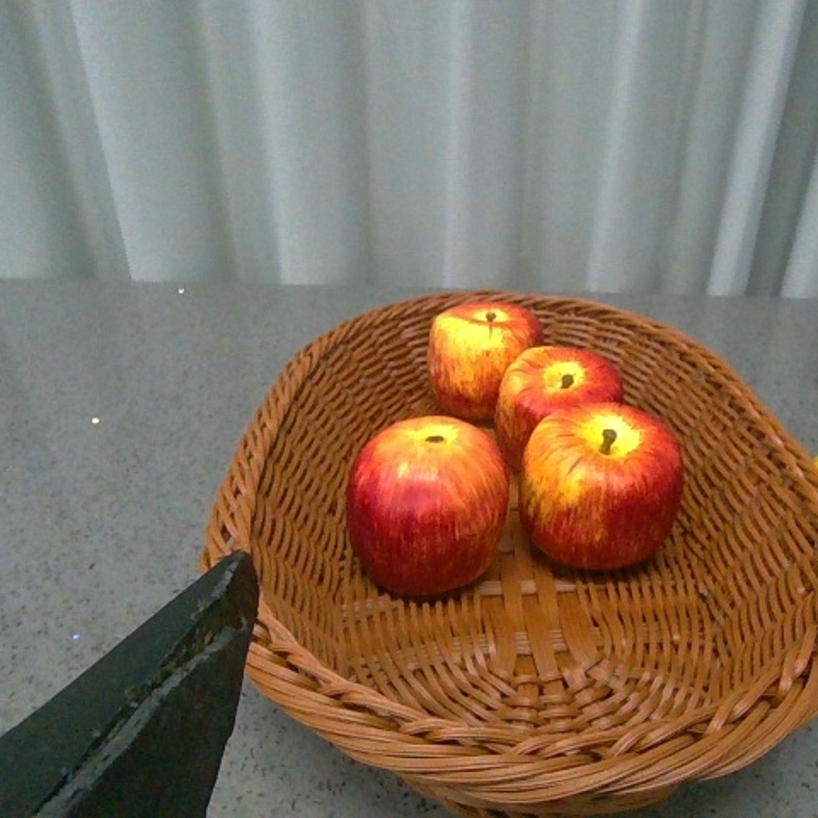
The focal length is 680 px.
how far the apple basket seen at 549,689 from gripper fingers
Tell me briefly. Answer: Measured from the fingertips, the apple basket seen at 549,689 is 16.7 cm away.
